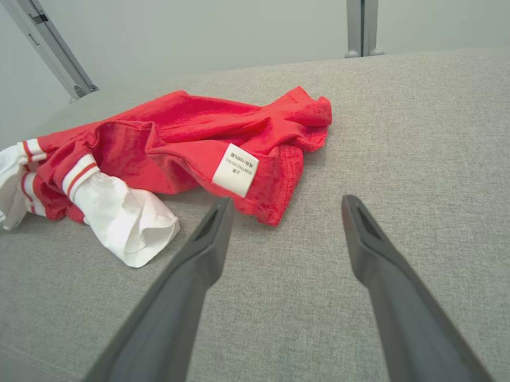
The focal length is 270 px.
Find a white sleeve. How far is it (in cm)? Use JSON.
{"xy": [131, 219], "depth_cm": 23.7}
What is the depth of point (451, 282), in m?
0.17
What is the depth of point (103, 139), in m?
0.25
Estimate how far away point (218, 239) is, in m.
0.09
